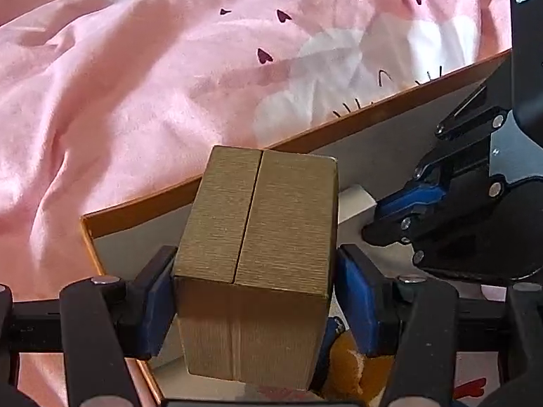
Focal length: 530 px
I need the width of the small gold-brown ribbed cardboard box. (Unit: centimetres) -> 4.1 centimeters
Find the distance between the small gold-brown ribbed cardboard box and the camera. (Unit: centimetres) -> 13.4 centimeters
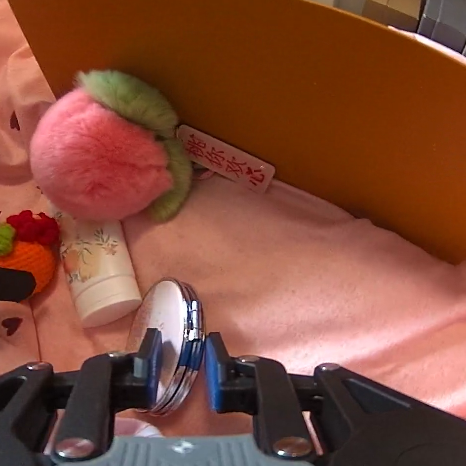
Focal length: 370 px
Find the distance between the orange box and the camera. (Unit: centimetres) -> 13.2 centimeters
